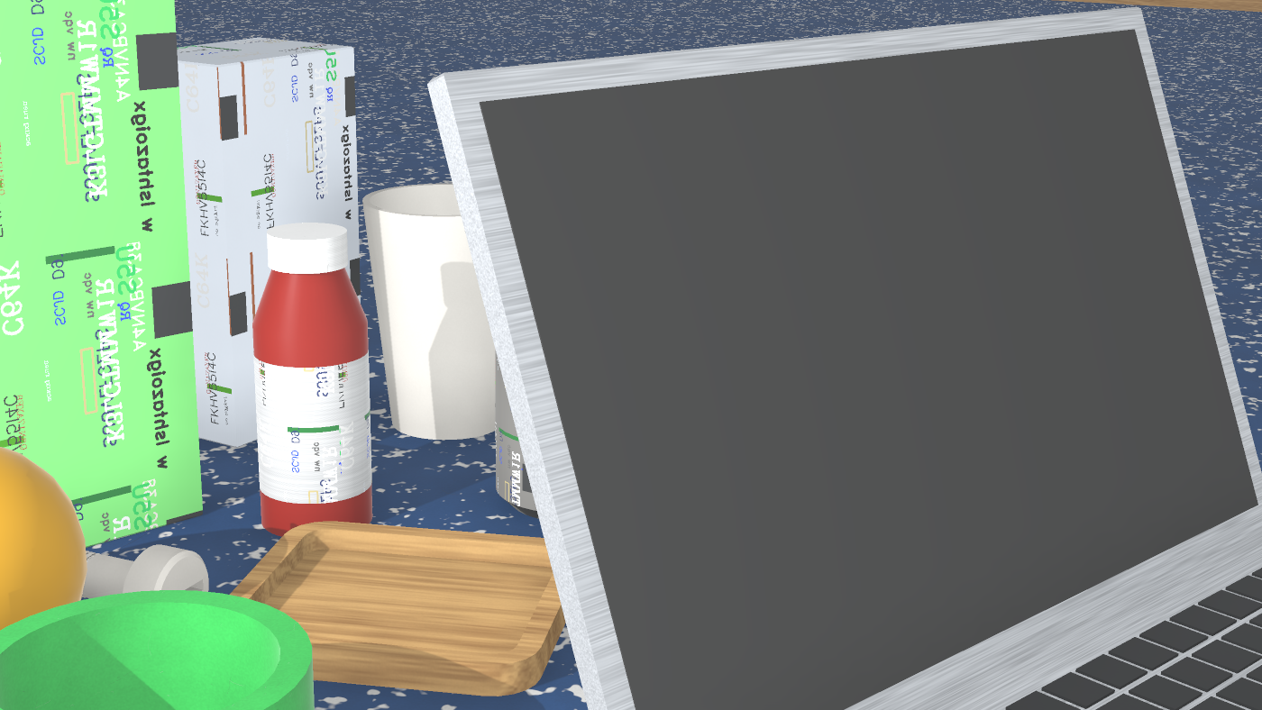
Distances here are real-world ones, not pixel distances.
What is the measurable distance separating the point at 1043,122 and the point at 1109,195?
0.04m

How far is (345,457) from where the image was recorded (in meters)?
0.67

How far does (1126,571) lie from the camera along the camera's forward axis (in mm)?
605

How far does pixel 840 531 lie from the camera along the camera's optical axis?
1.689ft

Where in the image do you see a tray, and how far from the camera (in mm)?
[416, 605], 607 mm

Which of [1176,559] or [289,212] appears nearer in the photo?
[1176,559]

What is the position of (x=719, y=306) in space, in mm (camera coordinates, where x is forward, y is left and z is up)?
(498, -26, 14)

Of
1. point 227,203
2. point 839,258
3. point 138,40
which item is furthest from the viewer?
point 227,203

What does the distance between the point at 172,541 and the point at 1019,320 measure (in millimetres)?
329

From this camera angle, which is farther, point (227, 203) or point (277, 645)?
point (227, 203)

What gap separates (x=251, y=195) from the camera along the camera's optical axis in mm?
746

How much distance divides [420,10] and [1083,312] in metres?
2.16

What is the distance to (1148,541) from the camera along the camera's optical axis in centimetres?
61.6

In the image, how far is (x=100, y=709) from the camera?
0.50m

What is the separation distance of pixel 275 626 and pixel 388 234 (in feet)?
0.97

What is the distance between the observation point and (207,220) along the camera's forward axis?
2.430 ft

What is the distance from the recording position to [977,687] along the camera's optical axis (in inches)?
21.14

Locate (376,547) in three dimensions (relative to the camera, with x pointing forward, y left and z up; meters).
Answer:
(0.650, 0.096, -0.072)
